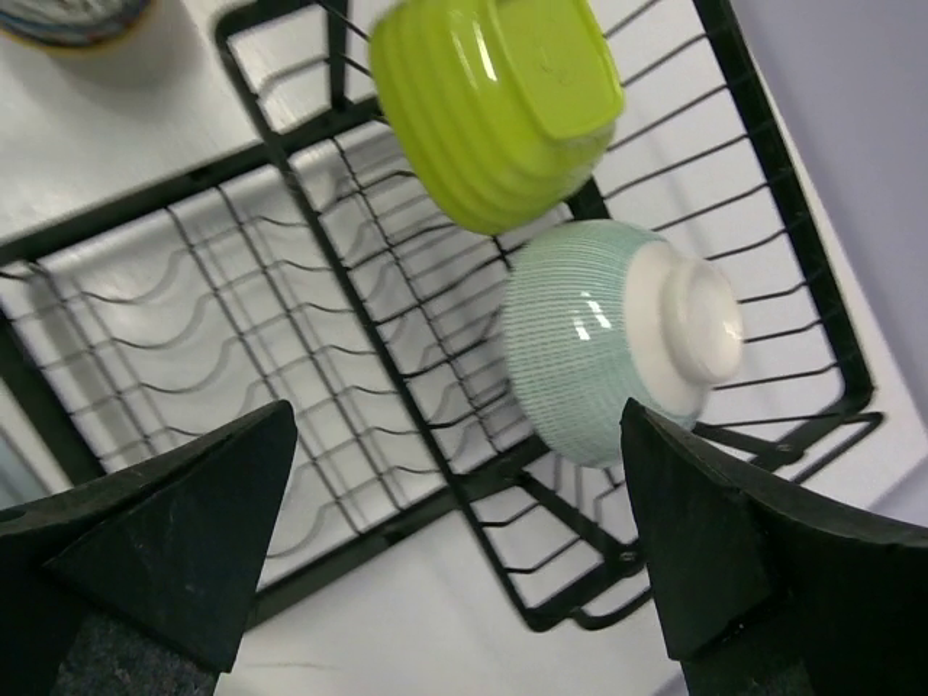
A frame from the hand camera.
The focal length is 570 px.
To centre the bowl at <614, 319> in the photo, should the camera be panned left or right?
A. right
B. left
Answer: A
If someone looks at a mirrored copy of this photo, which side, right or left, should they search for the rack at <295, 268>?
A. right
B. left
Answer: A
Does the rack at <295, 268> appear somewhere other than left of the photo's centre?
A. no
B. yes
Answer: A
